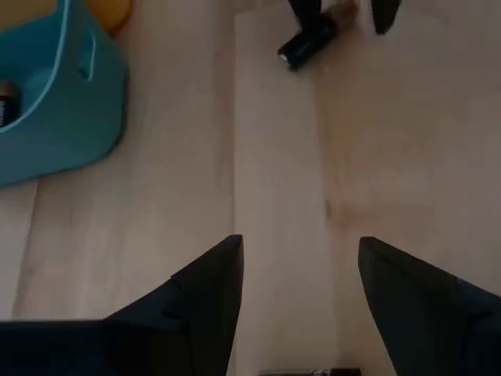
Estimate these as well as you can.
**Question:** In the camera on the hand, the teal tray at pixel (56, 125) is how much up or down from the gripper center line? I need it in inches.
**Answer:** Go 1.1in up.

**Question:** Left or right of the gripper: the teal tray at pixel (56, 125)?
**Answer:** Going by the photo, left.

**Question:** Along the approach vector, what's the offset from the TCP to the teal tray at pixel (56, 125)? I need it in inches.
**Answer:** Still 2.9in.

